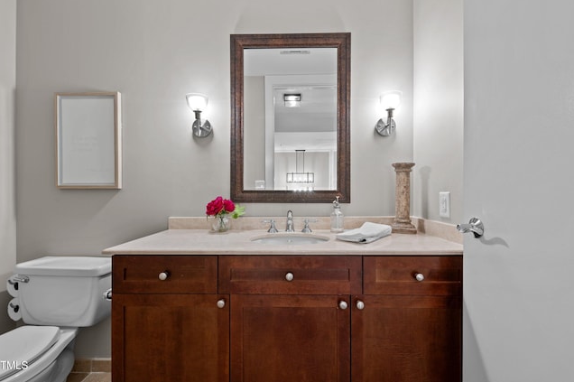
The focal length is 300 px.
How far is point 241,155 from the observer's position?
1.83m

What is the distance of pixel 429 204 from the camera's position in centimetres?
162

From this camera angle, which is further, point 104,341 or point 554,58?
point 104,341

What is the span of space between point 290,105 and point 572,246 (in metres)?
1.48

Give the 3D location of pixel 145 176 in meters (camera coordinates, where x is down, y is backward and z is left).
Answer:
(-0.09, -1.85, 0.87)

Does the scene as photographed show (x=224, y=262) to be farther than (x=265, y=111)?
No

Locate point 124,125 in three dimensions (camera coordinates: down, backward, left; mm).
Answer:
(-401, -1843, 998)

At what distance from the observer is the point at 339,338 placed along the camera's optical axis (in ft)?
3.97

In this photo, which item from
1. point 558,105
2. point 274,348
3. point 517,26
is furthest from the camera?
point 274,348

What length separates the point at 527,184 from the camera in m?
0.74

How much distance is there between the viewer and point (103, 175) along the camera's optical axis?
1.83m

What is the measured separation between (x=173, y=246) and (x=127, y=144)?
918mm

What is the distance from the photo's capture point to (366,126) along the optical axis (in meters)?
1.83

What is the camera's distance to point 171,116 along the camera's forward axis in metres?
1.84

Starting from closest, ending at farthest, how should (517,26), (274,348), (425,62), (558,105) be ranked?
1. (558,105)
2. (517,26)
3. (274,348)
4. (425,62)

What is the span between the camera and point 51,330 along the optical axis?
1.47 metres

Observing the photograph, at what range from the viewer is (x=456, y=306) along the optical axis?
1.20m

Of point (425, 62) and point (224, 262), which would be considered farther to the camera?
point (425, 62)

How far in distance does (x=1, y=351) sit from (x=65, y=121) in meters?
1.24

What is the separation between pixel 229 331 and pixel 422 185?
49.8 inches

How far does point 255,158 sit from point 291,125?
0.29 metres

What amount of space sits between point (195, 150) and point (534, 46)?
1.62 m

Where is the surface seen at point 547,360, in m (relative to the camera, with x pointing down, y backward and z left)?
(0.38, -0.68, -0.59)
